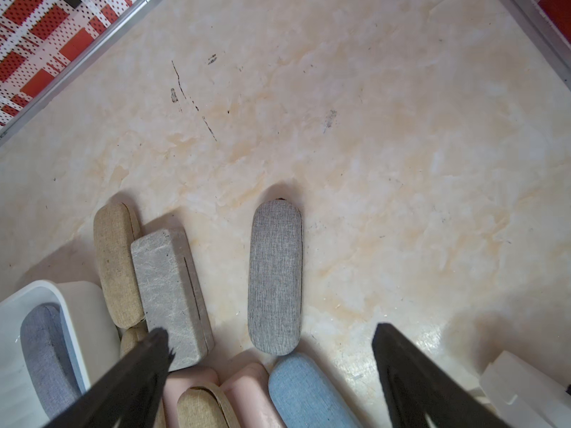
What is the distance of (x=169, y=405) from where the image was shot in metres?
0.289

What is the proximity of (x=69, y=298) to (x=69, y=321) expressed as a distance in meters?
0.030

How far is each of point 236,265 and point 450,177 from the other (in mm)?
265

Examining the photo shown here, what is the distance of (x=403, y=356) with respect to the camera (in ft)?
0.263

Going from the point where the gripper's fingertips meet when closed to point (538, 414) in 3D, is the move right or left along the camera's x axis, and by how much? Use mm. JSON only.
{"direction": "right", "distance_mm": 180}

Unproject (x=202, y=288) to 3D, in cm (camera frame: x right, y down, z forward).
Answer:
(-11.4, 9.5, 32.5)

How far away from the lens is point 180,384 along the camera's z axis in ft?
0.959

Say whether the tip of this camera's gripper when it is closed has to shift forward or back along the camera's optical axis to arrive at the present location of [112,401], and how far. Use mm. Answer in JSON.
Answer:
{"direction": "back", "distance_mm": 34}

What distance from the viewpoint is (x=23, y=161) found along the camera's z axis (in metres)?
0.417

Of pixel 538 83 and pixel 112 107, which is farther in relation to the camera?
pixel 112 107

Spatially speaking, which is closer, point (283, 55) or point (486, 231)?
point (486, 231)

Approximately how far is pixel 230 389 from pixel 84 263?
0.301 meters

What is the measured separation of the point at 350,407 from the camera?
276mm

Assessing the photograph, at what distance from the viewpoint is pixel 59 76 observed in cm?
42.9

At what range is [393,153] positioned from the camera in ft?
0.930

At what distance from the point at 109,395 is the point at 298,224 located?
8.85 inches

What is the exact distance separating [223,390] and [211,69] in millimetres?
397

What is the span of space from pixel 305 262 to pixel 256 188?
108 mm

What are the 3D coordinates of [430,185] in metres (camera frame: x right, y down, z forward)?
(0.157, -0.029, 0.273)

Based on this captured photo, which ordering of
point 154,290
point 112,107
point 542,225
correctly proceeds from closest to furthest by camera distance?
point 542,225 < point 154,290 < point 112,107

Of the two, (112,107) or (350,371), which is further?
(112,107)

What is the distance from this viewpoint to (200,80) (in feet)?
1.130

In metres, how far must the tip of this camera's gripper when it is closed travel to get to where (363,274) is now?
0.210

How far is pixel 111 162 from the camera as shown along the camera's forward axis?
37.0cm

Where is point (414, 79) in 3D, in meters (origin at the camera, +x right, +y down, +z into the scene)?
(0.147, -0.144, 0.284)

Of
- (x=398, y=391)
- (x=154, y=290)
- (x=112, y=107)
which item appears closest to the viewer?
(x=398, y=391)

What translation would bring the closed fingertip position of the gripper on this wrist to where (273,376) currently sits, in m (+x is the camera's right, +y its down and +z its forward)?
(-0.008, 0.121, 0.176)
